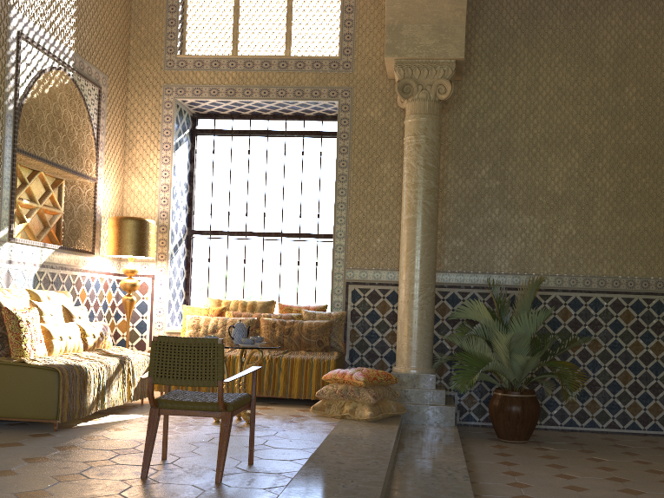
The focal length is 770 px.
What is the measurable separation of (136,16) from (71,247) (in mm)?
4378

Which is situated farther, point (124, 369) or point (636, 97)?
point (636, 97)

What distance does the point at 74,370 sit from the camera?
879 centimetres

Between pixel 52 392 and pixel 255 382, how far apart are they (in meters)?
2.73

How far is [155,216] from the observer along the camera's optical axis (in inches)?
526

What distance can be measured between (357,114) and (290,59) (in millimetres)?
1482

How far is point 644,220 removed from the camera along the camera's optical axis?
12.3 m

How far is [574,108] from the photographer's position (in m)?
12.6

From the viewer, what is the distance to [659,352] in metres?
12.1

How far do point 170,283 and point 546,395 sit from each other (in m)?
6.55

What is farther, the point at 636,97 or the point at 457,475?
the point at 636,97

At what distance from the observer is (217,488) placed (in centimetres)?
613

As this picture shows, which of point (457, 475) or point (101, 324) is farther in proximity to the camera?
point (101, 324)

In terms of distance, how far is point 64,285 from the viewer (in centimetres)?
1137

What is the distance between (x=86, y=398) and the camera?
9.05 m

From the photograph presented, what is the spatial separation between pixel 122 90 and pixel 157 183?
5.44 ft

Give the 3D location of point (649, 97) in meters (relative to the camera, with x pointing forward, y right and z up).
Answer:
(12.47, 5.15, 2.45)

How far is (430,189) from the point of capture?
469 inches

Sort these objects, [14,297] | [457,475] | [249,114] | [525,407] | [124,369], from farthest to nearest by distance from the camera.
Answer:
[249,114], [525,407], [124,369], [14,297], [457,475]

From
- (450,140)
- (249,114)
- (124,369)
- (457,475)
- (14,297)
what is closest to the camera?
(457,475)

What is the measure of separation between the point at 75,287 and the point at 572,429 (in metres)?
8.12

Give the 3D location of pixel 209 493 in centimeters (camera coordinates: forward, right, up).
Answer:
(597, -96, -192)

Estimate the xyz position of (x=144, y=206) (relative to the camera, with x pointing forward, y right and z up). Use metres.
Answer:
(13.39, -3.21, 0.73)
